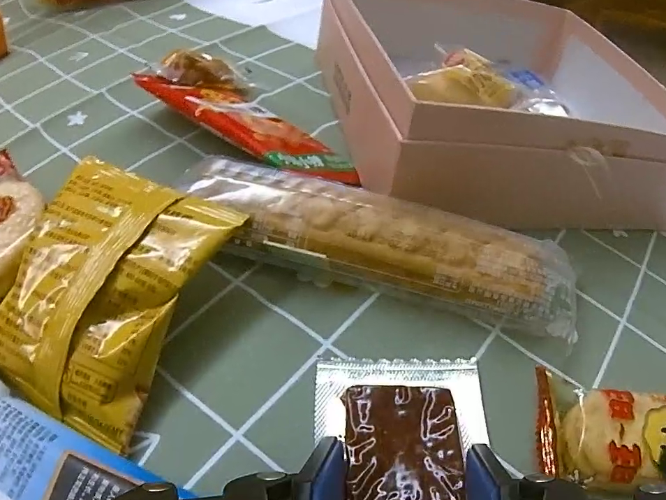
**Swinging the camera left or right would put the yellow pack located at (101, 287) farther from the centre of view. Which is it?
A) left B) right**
B

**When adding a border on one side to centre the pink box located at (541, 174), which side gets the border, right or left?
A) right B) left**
A

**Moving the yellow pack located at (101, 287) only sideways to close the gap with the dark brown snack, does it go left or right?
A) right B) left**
A

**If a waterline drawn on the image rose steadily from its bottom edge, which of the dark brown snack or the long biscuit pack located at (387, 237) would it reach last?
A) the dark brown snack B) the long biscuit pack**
B

